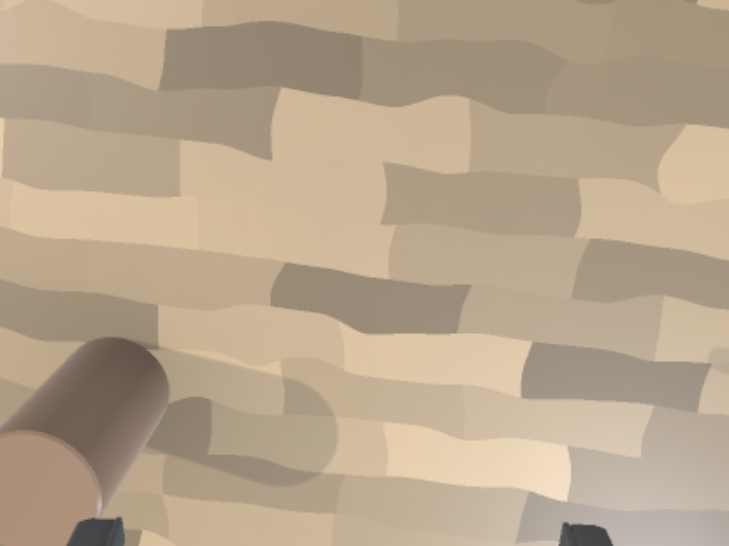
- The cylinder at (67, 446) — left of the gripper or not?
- yes
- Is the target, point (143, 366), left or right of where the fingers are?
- left
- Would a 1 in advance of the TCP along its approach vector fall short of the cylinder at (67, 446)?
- yes
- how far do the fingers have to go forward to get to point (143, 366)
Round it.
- 12 cm
